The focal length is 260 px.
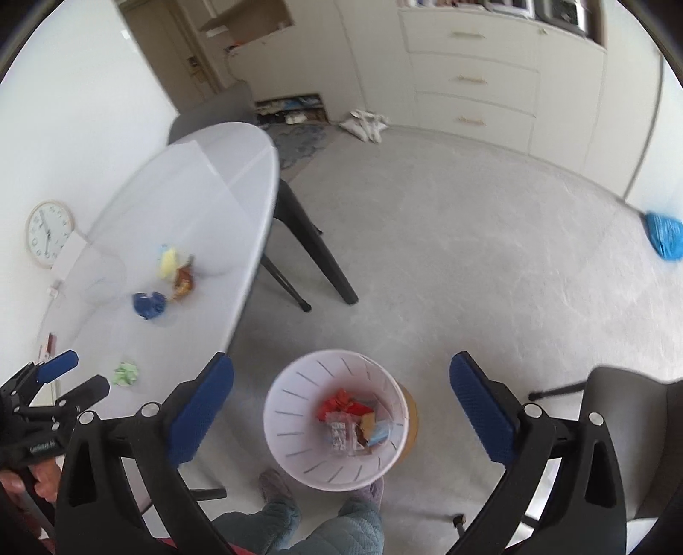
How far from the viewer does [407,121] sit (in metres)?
1.570

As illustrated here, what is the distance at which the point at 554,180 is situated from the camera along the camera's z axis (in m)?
1.099

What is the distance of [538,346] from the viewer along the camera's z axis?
755 millimetres

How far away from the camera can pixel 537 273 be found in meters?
0.892

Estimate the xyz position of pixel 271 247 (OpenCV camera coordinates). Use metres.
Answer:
(-0.363, -0.174, 1.347)

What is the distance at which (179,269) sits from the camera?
0.303 m

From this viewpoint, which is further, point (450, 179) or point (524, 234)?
point (450, 179)

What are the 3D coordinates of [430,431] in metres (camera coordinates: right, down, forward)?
(0.302, 0.503, 0.736)

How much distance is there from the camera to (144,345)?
27.4 cm

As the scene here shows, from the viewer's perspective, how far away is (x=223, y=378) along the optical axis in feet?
0.312

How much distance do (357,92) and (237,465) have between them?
2299 mm

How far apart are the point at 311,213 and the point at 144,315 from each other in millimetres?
1194

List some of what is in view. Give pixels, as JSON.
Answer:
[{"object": "wall clock", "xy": [48, 234]}, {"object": "clear packet", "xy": [342, 433]}]

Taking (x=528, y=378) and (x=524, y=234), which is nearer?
(x=528, y=378)

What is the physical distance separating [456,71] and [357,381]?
1647 mm

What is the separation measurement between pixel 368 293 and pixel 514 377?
0.667 m

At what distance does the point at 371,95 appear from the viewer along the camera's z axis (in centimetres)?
151.7

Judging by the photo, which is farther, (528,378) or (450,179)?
(450,179)
